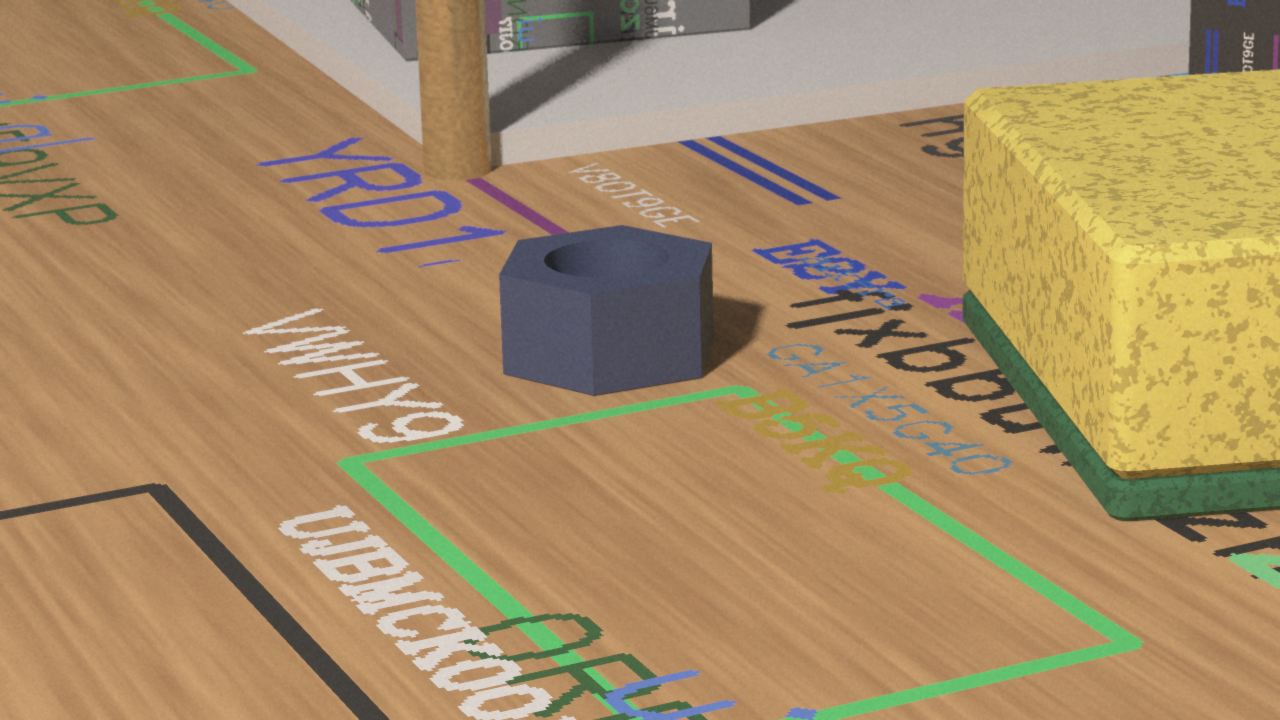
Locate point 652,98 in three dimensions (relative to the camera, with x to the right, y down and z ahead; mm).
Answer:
(3, -53, 662)

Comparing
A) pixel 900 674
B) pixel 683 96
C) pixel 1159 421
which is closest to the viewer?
pixel 900 674

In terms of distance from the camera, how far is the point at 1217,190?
473mm

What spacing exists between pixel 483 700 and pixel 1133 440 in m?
0.10

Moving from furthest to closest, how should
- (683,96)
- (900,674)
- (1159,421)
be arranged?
(683,96), (1159,421), (900,674)

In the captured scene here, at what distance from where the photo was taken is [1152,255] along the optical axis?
0.45m

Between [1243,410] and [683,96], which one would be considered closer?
[1243,410]

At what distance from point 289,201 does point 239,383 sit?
103mm

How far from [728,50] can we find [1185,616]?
29.2 centimetres

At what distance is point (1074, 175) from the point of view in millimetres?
482

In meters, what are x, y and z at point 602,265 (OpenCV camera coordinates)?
(-0.006, -0.016, 0.538)

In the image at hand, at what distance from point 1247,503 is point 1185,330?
28mm

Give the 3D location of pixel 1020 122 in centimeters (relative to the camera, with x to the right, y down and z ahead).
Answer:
(5.9, -3.7, 51.1)

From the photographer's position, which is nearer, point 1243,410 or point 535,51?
point 1243,410

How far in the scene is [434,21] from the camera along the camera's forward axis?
62.4cm

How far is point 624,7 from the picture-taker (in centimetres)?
70.5

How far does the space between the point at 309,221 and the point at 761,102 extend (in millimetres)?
103

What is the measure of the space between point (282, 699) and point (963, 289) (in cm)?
18.8

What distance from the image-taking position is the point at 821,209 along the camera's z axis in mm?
609

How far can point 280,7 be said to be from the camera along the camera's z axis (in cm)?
74.8

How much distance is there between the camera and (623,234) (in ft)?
1.77

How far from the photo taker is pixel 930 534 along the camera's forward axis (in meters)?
0.46

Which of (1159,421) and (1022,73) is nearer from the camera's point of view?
(1159,421)
